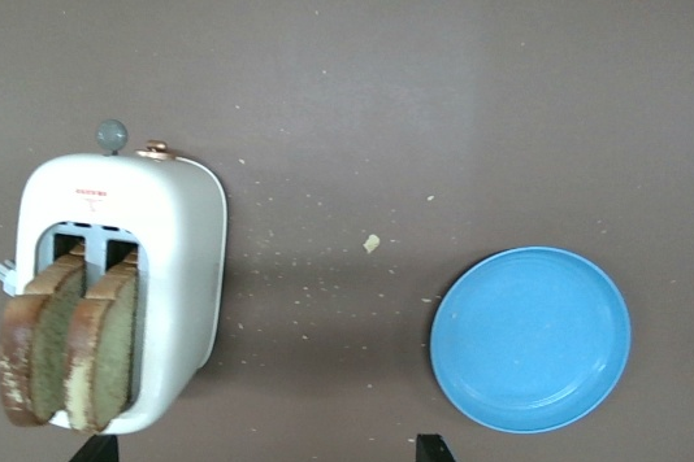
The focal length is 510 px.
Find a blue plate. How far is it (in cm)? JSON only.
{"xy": [530, 338], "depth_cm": 52.3}
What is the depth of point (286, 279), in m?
0.534
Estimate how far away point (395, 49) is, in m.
0.490
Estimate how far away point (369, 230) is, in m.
0.520
